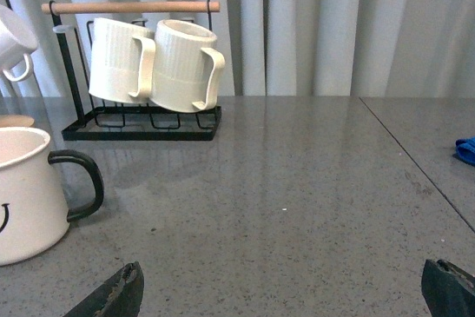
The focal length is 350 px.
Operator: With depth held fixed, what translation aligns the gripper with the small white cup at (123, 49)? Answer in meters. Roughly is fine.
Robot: left by 0.16 metres / up by 0.01 metres
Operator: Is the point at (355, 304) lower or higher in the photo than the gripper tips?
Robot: lower
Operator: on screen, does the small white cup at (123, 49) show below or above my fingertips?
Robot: above
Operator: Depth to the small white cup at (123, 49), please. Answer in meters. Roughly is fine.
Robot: 0.43 metres
